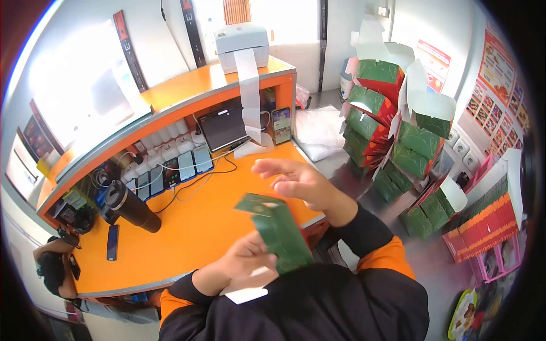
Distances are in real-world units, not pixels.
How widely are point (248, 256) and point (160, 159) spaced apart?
69.6cm

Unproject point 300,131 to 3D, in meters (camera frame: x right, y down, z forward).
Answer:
(0.148, -0.185, 0.750)

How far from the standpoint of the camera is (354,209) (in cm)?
25.3

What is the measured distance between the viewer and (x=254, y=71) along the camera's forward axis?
47.5 centimetres

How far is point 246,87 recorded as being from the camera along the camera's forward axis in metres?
0.497

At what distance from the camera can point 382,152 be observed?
0.515 meters

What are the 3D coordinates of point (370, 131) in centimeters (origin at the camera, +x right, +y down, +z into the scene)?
(29.2, -11.9, 42.6)

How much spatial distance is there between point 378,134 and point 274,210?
399 millimetres

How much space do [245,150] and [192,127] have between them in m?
0.341

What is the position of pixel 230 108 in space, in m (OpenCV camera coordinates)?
(-0.153, -0.274, 0.690)

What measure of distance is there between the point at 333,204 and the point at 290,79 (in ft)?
1.561

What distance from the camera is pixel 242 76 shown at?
1.533ft

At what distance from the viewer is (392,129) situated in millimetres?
342

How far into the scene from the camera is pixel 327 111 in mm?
816

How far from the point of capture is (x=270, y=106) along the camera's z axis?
2.666 feet

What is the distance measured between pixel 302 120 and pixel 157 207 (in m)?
0.730

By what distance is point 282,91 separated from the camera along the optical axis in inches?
22.45
